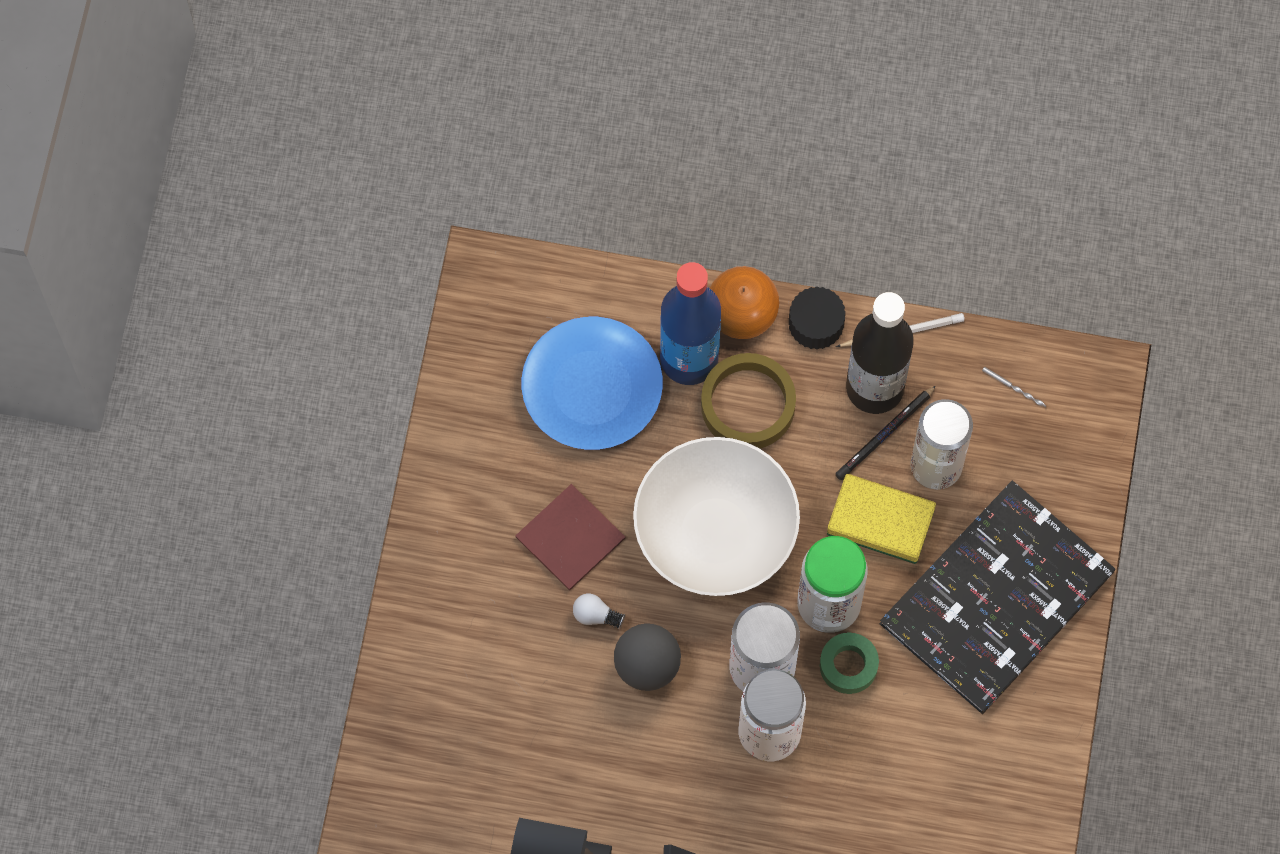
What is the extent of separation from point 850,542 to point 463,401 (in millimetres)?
452

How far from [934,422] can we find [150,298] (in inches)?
56.62

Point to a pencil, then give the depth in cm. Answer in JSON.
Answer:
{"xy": [884, 433], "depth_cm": 386.2}

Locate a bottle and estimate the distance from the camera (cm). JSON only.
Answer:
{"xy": [690, 327], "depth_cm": 374.5}

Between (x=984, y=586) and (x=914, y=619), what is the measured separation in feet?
0.258

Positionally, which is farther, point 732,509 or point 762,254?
point 762,254

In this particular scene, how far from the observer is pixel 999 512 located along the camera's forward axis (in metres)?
3.831

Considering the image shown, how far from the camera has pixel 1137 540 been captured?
4.730m

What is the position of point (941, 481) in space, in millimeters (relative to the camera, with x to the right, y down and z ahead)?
(303, 55, 3823)

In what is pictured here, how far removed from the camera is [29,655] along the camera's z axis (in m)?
4.683

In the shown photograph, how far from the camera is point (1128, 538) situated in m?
4.731

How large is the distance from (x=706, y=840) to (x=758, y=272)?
58.2cm

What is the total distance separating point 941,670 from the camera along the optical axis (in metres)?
3.778

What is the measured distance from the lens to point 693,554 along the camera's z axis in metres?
3.827

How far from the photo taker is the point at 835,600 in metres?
3.693

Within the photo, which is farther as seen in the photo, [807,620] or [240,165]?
[240,165]

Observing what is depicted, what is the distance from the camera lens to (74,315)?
4.504 meters

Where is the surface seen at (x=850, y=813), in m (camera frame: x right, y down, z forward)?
(0.207, 0.381, 3.745)
